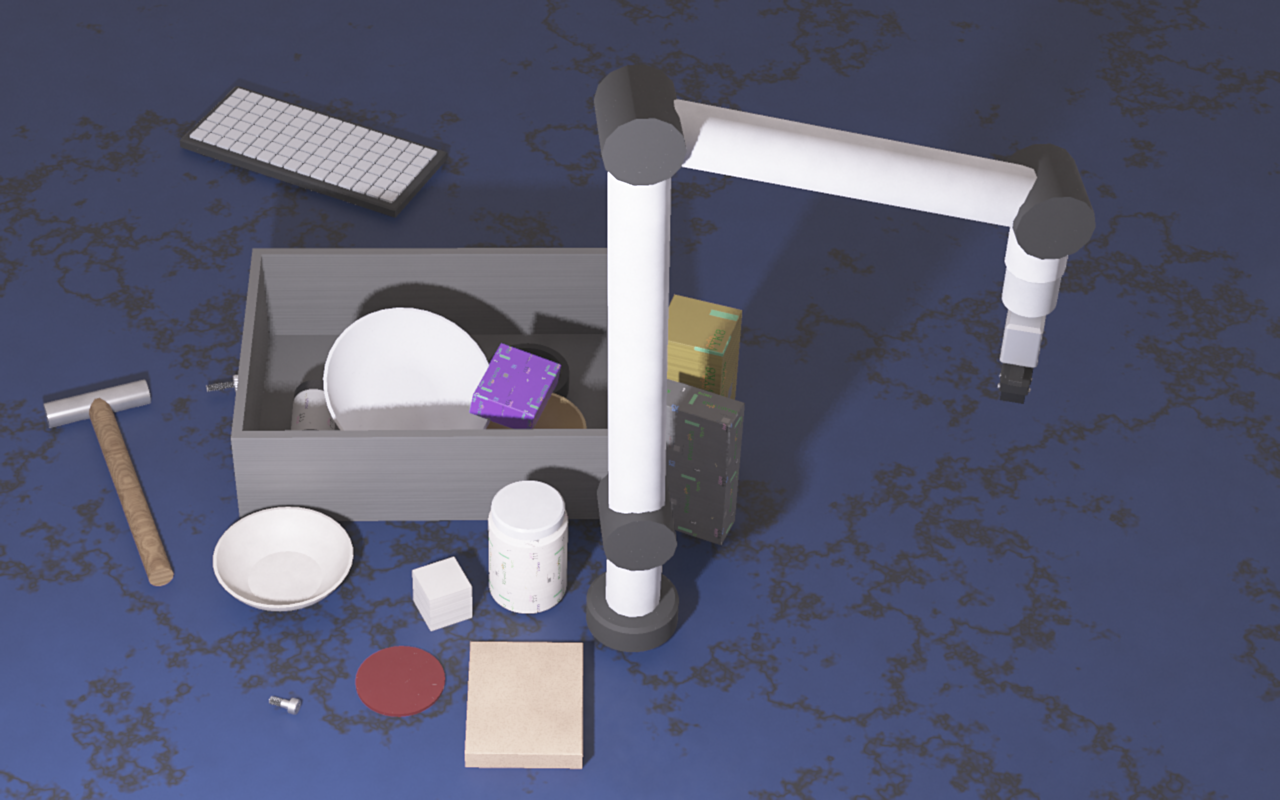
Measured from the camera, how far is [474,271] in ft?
8.80

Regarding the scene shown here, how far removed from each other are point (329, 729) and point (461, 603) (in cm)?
18.8

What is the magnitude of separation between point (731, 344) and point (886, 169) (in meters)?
0.47

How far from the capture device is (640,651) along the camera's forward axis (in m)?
2.40

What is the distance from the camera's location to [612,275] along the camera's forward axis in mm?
2115

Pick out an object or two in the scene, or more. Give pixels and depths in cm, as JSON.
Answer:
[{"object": "bowl", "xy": [283, 558], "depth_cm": 248.0}]

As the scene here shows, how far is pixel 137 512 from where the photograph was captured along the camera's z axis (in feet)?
8.17

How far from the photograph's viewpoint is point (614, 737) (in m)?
2.33

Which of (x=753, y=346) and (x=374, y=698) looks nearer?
(x=374, y=698)

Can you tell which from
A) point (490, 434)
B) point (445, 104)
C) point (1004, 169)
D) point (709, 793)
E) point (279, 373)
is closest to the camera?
point (1004, 169)

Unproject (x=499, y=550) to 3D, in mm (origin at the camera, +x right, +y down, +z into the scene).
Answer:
(-138, 148, 2388)

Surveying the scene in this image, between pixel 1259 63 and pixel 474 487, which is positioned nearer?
pixel 474 487

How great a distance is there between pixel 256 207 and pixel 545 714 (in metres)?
0.87

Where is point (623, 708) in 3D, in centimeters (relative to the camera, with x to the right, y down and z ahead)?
(-1.6, 29.9, 235.4)

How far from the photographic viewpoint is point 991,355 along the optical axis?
2.75m

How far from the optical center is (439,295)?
2.70 meters

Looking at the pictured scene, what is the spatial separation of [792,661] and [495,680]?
29.7 cm

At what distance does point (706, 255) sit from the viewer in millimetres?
2866
